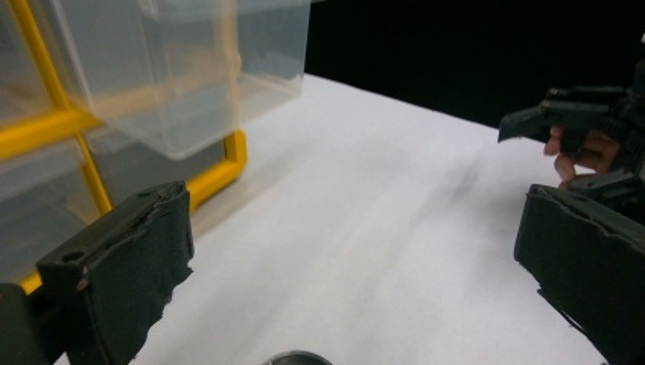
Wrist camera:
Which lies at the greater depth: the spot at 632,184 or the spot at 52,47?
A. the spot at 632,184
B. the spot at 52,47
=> A
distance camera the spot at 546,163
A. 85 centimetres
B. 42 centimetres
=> B
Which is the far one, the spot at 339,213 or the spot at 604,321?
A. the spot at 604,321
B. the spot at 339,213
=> B
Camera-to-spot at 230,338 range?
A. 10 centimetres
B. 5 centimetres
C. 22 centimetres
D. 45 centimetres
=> C
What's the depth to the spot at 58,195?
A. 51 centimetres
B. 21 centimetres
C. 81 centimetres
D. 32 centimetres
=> B
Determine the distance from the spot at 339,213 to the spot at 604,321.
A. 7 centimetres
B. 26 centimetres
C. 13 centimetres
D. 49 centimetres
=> B
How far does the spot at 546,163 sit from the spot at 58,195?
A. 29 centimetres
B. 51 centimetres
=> B
